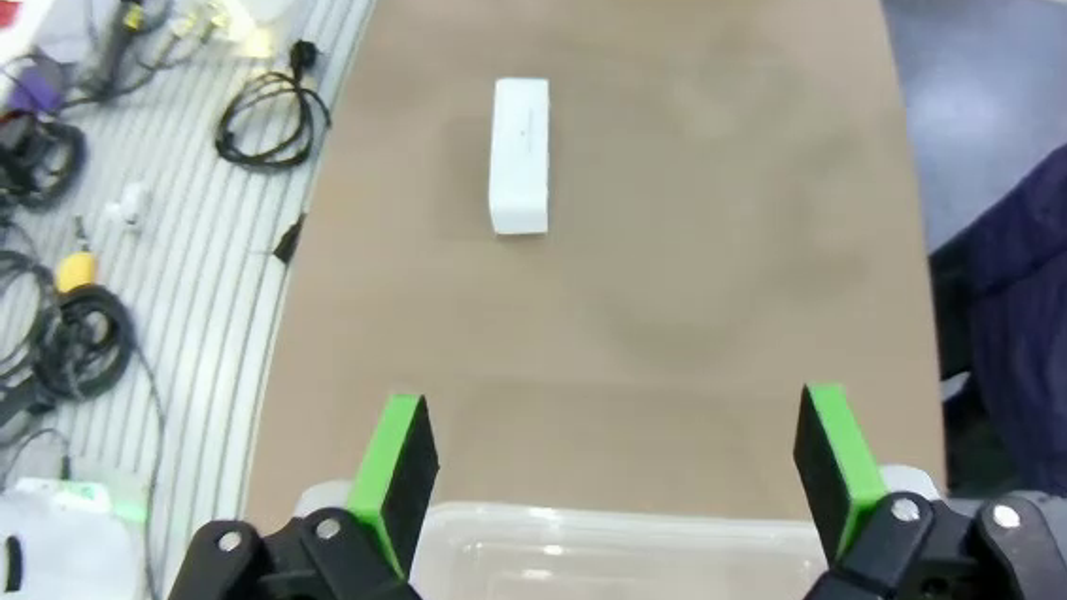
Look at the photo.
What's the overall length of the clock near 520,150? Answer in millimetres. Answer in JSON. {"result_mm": 141}
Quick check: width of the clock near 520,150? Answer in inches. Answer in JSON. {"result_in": 1.9}
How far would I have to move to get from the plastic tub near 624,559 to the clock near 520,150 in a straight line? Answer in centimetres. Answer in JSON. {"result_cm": 34.4}
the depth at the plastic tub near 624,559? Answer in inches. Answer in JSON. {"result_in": 19.3}
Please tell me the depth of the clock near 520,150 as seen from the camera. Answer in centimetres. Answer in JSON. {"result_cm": 57.4}
